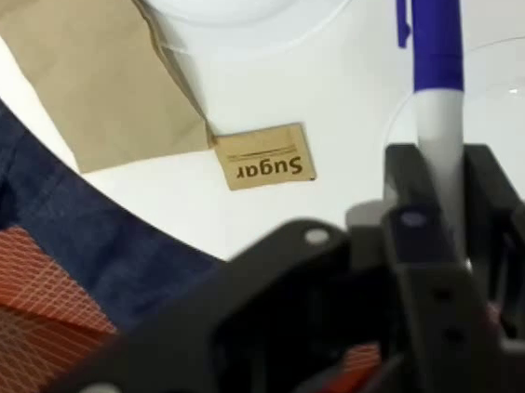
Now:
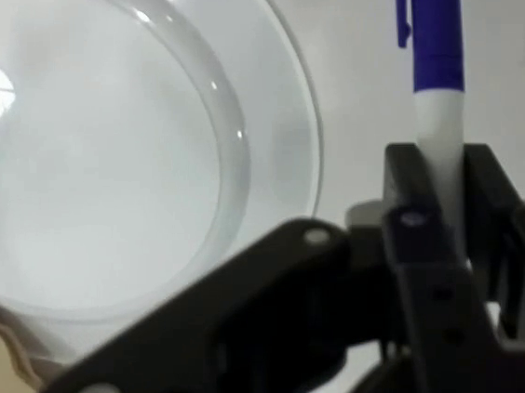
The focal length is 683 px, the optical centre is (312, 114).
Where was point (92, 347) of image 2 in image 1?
[197, 42]
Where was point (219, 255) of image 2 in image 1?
out of view
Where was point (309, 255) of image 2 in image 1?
on the gripper
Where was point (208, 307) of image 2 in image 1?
on the gripper
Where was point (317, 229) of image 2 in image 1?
on the gripper
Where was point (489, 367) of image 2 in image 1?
on the gripper
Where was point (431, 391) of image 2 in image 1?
on the gripper
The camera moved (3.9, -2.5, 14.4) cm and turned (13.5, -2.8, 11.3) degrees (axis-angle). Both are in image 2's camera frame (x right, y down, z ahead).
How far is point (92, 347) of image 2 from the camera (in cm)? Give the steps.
In image 1: (197, 42)
Lens distortion: small
With the camera's turn undone = (197, 42) rotated by (-13.5, 2.8, -11.3) degrees = (234, 223)
Disparity in x = 234 - 92 = 142 px
Pixels from centre = 234 - 312 = -78 px
Depth = (focal length * move right - pixels from centre * move ahead) / disparity = (683 * 3.9 - (-78) * 14.4) / 142 = (2663.7 - (-1123.2)) / 142 = 3786.9 / 142 = 26.7 cm
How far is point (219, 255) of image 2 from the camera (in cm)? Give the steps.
In image 1: out of view, so can't triangulate
Depth ~ 24.3 cm
